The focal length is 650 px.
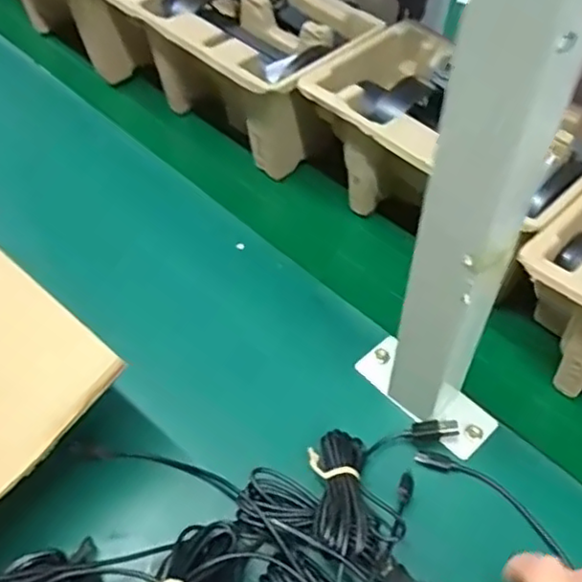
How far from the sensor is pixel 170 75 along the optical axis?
62.2 cm

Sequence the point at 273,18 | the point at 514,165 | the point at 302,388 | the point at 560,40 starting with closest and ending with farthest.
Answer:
the point at 560,40, the point at 514,165, the point at 302,388, the point at 273,18

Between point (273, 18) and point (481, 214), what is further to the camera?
point (273, 18)

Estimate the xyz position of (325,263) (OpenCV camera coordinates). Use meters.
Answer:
(0.031, -0.024, 0.575)

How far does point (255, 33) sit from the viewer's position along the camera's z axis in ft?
2.053

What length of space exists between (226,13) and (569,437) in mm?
493

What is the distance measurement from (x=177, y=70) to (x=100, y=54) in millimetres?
91

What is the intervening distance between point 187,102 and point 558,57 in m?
0.478

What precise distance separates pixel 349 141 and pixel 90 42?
11.80 inches

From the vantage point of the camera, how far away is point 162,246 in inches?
22.99

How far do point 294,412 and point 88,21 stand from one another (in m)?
0.417

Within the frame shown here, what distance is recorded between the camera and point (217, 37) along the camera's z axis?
0.545m

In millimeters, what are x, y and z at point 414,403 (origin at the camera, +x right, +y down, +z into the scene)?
(80, 73, 418)

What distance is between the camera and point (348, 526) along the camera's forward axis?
0.362 m

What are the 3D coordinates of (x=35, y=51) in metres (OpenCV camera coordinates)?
(-0.298, -0.281, 0.781)

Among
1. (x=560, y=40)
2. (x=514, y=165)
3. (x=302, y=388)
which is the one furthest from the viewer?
(x=302, y=388)

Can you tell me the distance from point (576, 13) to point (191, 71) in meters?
0.469

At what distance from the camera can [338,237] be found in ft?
1.878

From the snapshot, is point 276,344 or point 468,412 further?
point 276,344

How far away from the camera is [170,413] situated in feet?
1.667

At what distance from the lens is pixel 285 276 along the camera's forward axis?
0.534 metres

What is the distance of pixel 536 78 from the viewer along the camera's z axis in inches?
9.00
